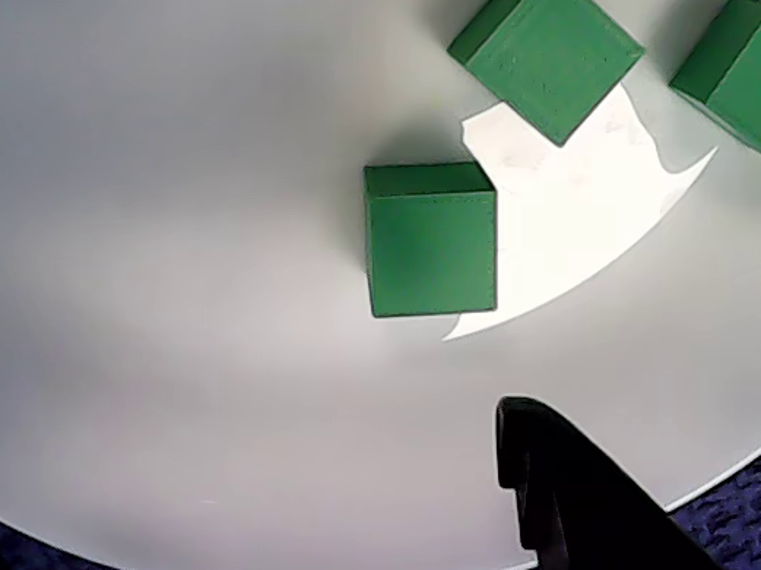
narrower than 1 cm, the green cubes at (431, 237)? Return a boolean.
False
